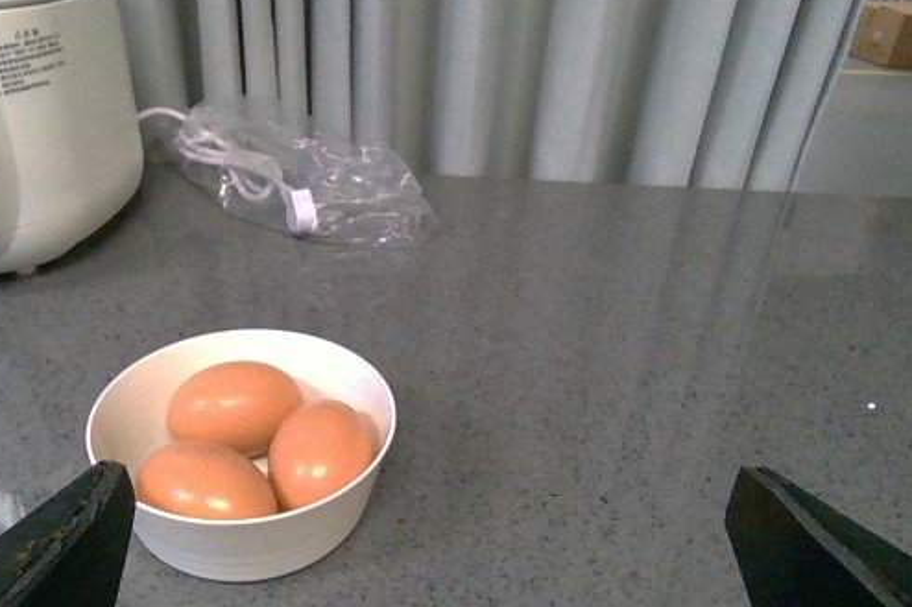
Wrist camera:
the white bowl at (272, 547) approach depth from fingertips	104 mm
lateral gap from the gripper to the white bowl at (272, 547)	Left by 38 mm
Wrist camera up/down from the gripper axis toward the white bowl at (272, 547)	Down
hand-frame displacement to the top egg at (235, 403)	Left by 59 mm / down by 112 mm / forward by 171 mm
